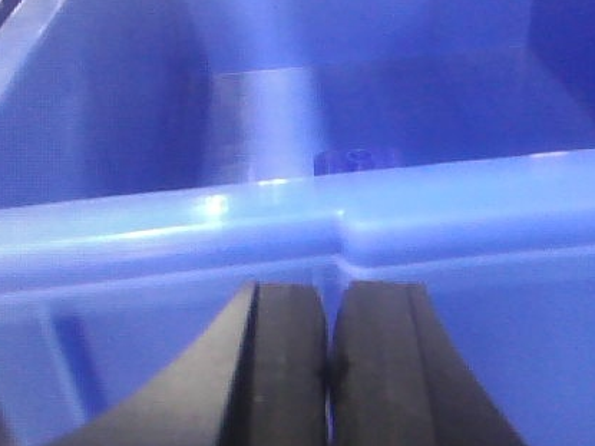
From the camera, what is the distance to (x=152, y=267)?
16.5 cm

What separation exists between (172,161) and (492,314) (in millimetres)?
344

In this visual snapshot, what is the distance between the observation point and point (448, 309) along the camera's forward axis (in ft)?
0.595

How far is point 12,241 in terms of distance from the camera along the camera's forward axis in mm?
163

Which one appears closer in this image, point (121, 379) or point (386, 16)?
point (121, 379)

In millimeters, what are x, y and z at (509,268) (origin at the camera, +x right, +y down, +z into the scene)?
(52, 11, 175)

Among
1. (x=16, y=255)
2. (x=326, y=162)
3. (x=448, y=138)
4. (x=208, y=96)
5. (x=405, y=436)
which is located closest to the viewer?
(x=405, y=436)

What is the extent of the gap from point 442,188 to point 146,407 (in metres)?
0.107

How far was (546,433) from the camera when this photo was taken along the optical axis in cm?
22.3

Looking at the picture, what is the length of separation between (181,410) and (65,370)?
0.391 ft

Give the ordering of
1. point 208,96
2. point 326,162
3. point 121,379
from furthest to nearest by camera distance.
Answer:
point 208,96 → point 326,162 → point 121,379

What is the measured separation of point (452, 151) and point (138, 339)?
13.89 inches

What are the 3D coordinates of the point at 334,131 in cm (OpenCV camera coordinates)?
(2.8, -7.0, 53.1)

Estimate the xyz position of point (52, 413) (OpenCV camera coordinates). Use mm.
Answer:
(-68, 52, 202)

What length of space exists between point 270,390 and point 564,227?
0.098 metres

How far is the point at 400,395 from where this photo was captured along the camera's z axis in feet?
0.288

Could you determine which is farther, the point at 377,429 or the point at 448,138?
the point at 448,138

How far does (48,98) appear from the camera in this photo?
0.273 m

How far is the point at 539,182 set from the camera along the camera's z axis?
0.168 meters

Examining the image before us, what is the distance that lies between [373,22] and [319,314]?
53.0 cm

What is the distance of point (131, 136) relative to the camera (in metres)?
0.393

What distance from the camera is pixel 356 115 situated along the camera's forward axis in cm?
54.9
